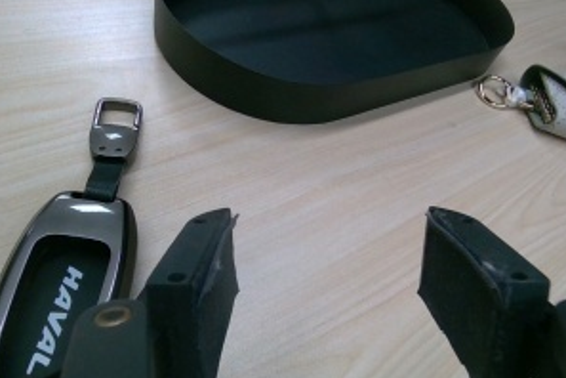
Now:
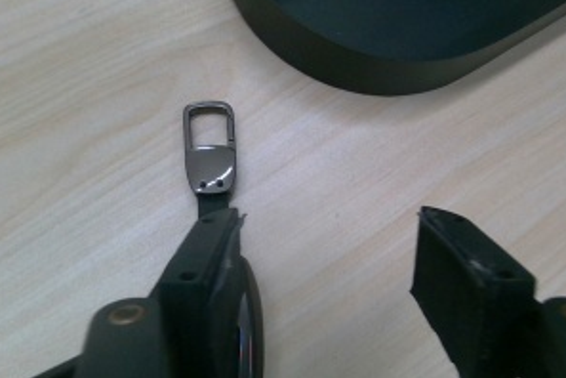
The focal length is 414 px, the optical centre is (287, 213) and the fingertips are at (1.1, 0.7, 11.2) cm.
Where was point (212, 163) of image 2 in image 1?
[115, 137]
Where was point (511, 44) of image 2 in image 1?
[373, 102]
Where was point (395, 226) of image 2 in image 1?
[277, 211]
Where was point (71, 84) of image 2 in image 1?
out of view
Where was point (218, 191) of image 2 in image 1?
[115, 155]
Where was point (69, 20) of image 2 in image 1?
[12, 33]
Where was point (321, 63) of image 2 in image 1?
[225, 88]
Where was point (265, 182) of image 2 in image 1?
[162, 164]
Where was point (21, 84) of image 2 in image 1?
out of view
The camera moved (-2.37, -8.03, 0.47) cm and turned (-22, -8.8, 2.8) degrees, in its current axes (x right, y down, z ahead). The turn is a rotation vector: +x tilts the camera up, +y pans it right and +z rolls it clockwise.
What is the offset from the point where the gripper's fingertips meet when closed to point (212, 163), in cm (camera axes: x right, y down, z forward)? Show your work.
Match in image 1: (115, 137)
Lens distortion: small
Corrected for the turn = (115, 137) rotated by (22, 8.8, -2.8) degrees = (158, -31)
Disparity in y = -31 - 163 = -194 px
Pixels from centre = -31 - 213 = -244 px
Depth = (focal length · move down - pixels from centre · move ahead) / disparity = (414 · (-8.03) - (-244) · 0.47) / (-194) = (-3324.42 - (-114.68)) / (-194) = -3209.74 / (-194) = 16.5 cm
Right of the camera = (x - centre x) · depth / focal length = (212 - 287) · 16.5 / 414 = -3.0 cm
Down from the camera = (y - centre y) · depth / focal length = (163 - 213) · 16.5 / 414 = -2.0 cm
Offset = (right, down, depth) - fingertips = (-3.0, -2.0, 16.5) - (1.1, 0.7, 11.2) = (-4.1, -2.7, 5.3) cm
If I closed now, would that point be between the fingertips? no
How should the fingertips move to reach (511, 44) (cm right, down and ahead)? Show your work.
Match in image 1: (373, 102)
Lens distortion: small
Corrected for the turn = (373, 102) rotated by (22, 8.8, -2.8) degrees = (458, -119)
Disparity in y = -119 - 44 = -163 px
Pixels from centre = -119 - 213 = -332 px
Depth = (focal length · move down - pixels from centre · move ahead) / disparity = (414 · (-8.03) - (-332) · 0.47) / (-163) = (-3324.42 - (-156.04)) / (-163) = -3168.38 / (-163) = 19.4 cm
Right of the camera = (x - centre x) · depth / focal length = (511 - 287) · 19.4 / 414 = 10.5 cm
Down from the camera = (y - centre y) · depth / focal length = (44 - 213) · 19.4 / 414 = -7.9 cm
Offset = (right, down, depth) - fingertips = (10.5, -7.9, 19.4) - (1.1, 0.7, 11.2) = (9.4, -8.6, 8.2) cm
If I closed now, would that point be between the fingertips? no
